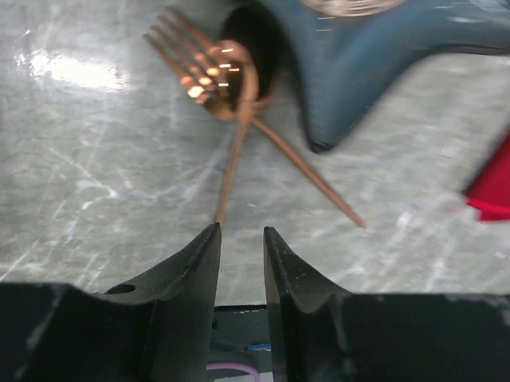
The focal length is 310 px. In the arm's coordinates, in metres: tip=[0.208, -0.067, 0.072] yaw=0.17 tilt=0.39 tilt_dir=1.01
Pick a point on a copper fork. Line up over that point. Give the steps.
Copper fork: pixel (217, 72)
Spot straight below the gripper: (218, 163)
Gap right in the image ≈ 0.001 m
Gap up in the image ≈ 0.059 m
Image right, in the arm's axes = (cos(yaw), sin(yaw)) = (cos(0.17), sin(0.17)) = (0.986, 0.169)
Image up, in the arm's axes = (-sin(yaw), cos(yaw)) = (-0.169, 0.986)
Move = gap right × image right + gap up × image up = 0.001 × (0.986, 0.169) + 0.059 × (-0.169, 0.986) = (-0.009, 0.058) m
Goal = tip + move = (0.208, -0.067) + (-0.009, 0.058) = (0.199, -0.009) m
Length of the move = √((-0.009)² + 0.058²) = 0.059 m
Lined up already (within 0.02 m)? 0.059 ≥ 0.02, so no
